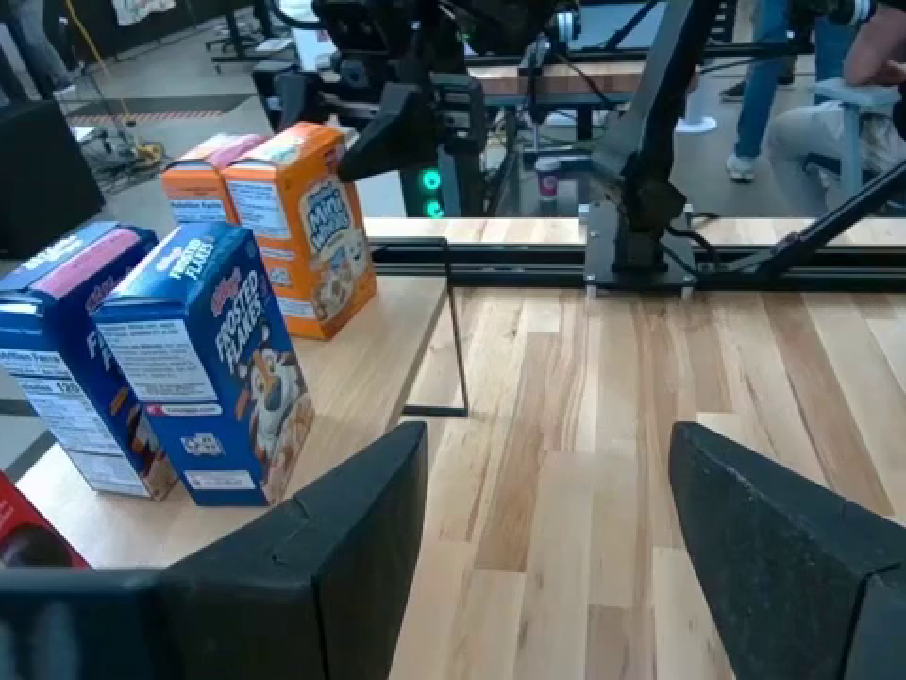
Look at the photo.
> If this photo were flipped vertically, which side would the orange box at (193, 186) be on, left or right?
Left.
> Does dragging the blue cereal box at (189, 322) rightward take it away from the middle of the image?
No.
